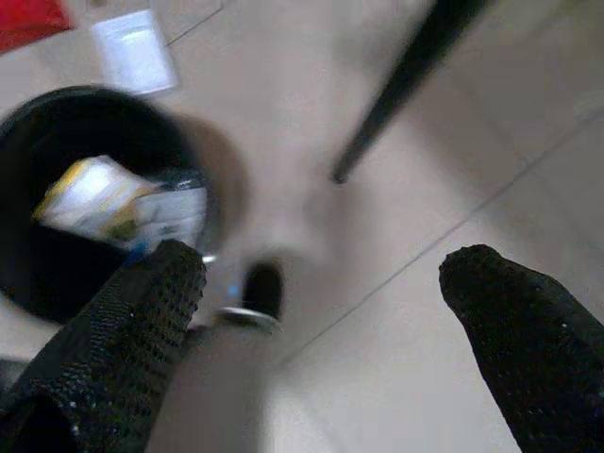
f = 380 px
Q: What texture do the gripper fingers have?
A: A fine, bumpy mesh-like texture
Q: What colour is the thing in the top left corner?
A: Red
Q: Depth to point x=376, y=337, please.
A: The depth is 60.7 centimeters.
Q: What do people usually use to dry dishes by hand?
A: A tea towel
Q: Would you say the yellow-and-white package at pixel x=90, y=197 or point x=400, y=440 is farther from the camera?
A: Probably point x=400, y=440.
Q: How much greater is the camera distance to point x=374, y=222 than to point x=459, y=306?
A: 52.1 centimeters farther.
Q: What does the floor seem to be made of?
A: Tiles, likely ceramic
Q: What is the range offset of point x=200, y=51 behind point x=62, y=370?
A: 56.8 centimeters, approximately.
